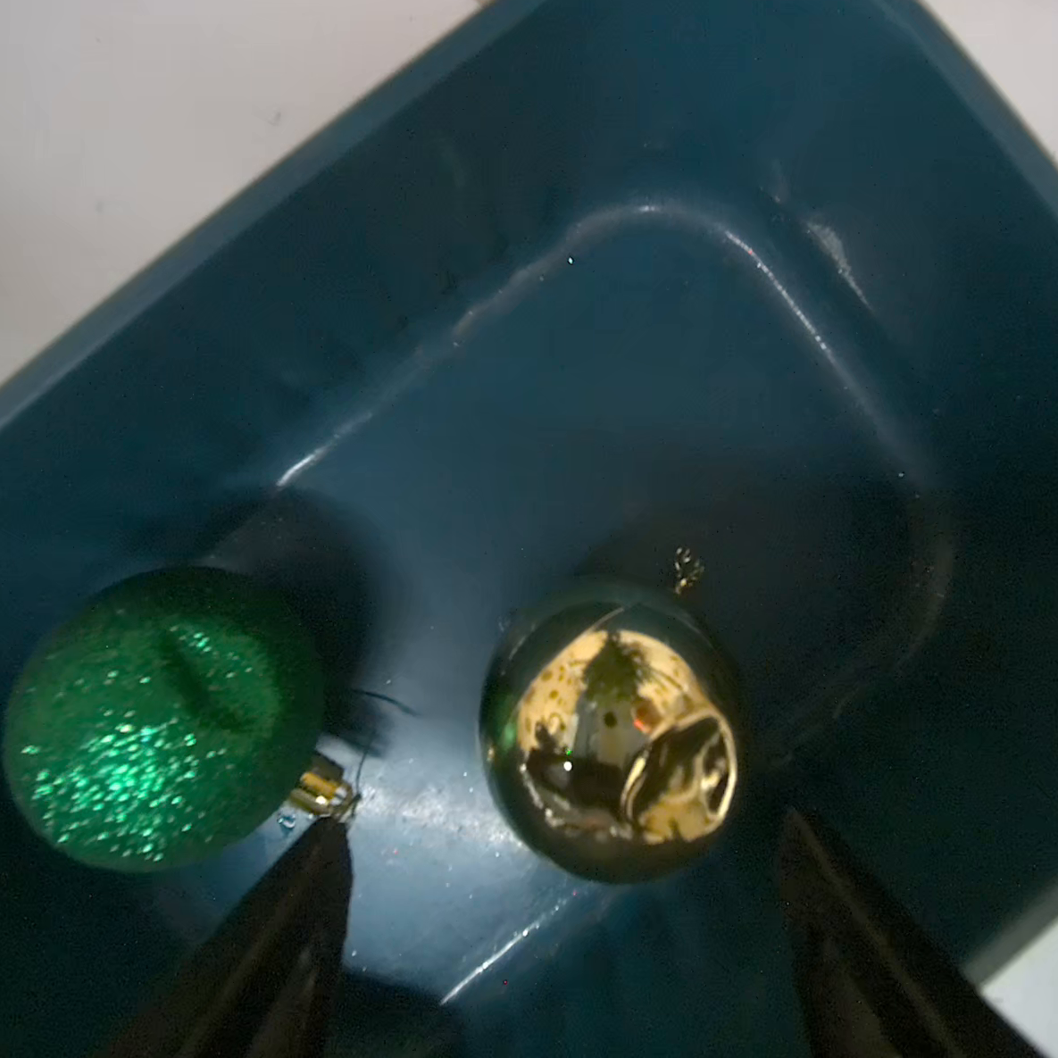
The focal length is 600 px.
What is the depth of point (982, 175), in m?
0.105
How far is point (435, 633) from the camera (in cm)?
16.5
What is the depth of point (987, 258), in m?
0.114
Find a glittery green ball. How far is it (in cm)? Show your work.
Position in the image: (165, 706)
Edge pixels: (77, 615), (252, 828)
Size in the image = sqrt((252 - 77)**2 + (828 - 615)**2) = 276 px
Physical size ~ 5.4 cm
Distance from the camera = focal length * physical size / size in the image = 600 * 5.4 / 276 = 11.7 cm
